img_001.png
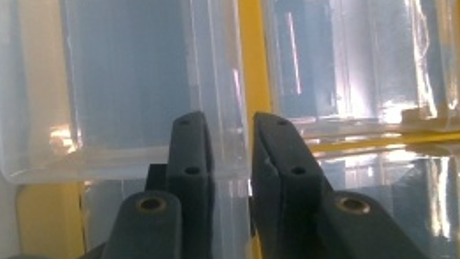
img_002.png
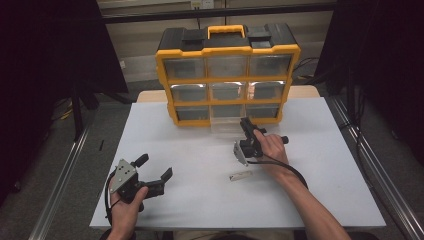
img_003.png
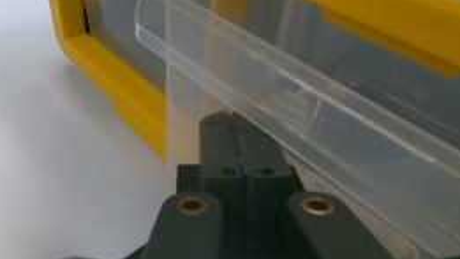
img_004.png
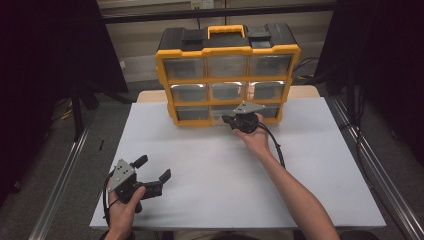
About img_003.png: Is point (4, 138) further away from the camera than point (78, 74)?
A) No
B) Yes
A
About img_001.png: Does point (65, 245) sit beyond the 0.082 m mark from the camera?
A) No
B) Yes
B
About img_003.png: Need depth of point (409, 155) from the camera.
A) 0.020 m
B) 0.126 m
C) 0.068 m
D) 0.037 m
C
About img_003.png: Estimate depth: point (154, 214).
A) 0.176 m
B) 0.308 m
A
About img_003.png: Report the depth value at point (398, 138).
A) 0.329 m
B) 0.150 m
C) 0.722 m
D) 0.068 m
D
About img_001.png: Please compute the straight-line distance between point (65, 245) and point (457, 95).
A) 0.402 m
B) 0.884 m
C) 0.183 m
C
